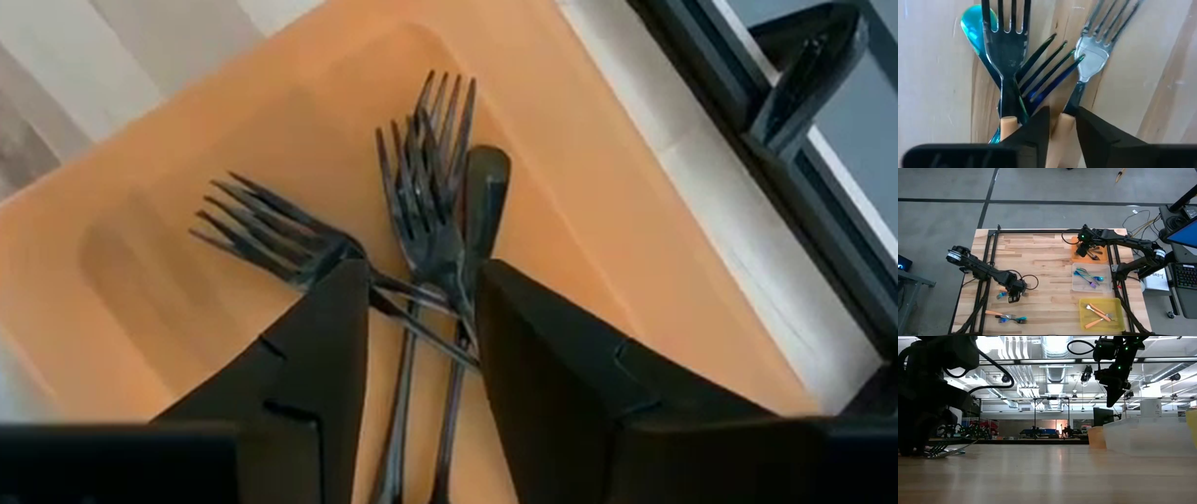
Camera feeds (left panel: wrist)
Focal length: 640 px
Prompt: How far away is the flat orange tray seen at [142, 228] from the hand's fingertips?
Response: roughly 15.8 centimetres

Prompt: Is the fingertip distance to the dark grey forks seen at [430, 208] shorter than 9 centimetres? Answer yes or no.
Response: no

